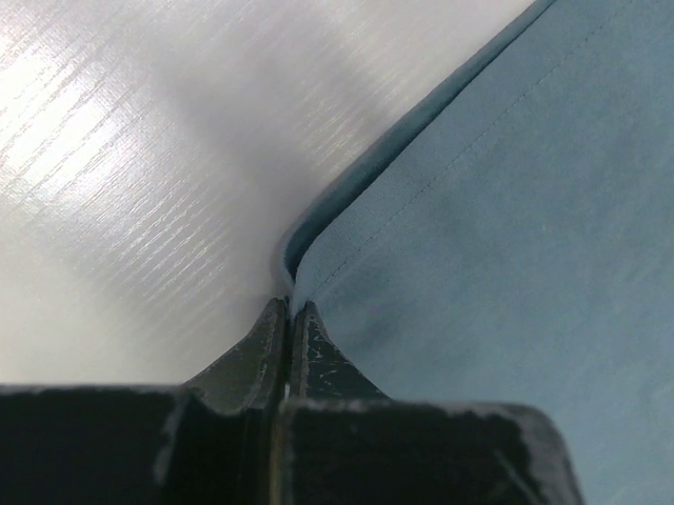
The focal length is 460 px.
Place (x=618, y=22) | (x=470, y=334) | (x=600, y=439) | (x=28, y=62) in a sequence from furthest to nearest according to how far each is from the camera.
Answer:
(x=600, y=439)
(x=470, y=334)
(x=618, y=22)
(x=28, y=62)

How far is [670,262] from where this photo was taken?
0.620ft

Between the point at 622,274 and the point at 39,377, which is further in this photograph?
the point at 622,274

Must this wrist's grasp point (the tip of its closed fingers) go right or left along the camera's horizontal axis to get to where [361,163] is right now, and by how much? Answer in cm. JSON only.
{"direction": "right", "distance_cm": 2.1}

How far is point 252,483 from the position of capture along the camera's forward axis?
0.059 m

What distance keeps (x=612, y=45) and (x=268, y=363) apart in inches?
5.67

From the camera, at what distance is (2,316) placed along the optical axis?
0.444ft

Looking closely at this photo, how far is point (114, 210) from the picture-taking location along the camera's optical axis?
131 mm

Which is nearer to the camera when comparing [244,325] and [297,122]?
[297,122]

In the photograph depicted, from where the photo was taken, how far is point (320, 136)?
0.137 meters

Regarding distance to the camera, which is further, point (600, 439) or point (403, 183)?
point (600, 439)

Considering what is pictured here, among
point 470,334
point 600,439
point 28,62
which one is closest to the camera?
point 28,62

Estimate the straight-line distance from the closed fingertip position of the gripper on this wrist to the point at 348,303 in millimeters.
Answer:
21

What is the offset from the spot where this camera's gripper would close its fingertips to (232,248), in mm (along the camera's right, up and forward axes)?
(-20, 20, -4)

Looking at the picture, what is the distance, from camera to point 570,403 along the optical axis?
0.209 metres

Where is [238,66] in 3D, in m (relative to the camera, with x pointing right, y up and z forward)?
(-0.027, 0.051, 0.123)

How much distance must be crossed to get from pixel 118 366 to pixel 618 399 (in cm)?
21.8

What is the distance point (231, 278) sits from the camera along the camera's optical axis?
0.149m

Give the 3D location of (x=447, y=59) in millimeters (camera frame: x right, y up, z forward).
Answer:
(32, 57, 136)

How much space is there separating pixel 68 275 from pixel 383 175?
0.103 m

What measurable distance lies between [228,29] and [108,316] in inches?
3.75

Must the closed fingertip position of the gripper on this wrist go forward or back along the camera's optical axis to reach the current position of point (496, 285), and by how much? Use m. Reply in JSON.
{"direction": "forward", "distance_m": 0.024}

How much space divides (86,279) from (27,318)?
0.023 meters

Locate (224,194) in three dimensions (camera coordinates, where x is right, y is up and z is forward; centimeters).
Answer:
(-3.4, 1.8, 13.7)

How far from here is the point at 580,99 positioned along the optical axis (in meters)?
0.151

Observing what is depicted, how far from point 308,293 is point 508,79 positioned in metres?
0.093

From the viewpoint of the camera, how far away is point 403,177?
148 millimetres
